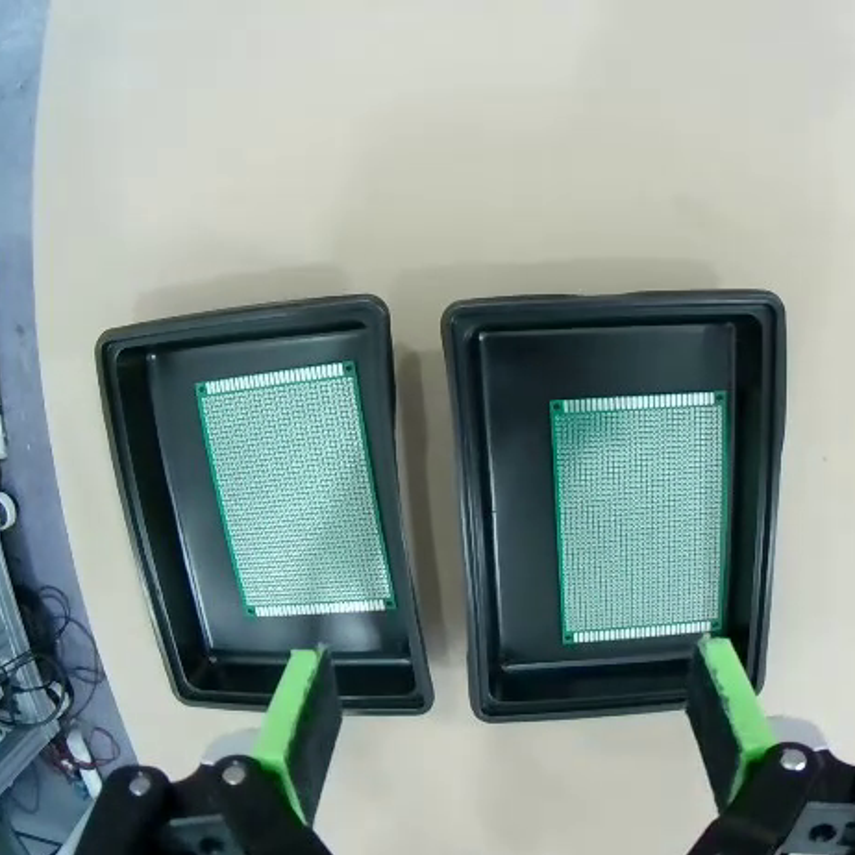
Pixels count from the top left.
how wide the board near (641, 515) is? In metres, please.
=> 0.081 metres or so.
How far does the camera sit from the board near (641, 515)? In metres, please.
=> Roughly 0.303 metres from the viewpoint.
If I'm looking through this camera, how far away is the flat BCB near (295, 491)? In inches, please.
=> Roughly 11.8 inches.
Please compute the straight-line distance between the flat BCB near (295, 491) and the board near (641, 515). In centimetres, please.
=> roughly 16.1 centimetres
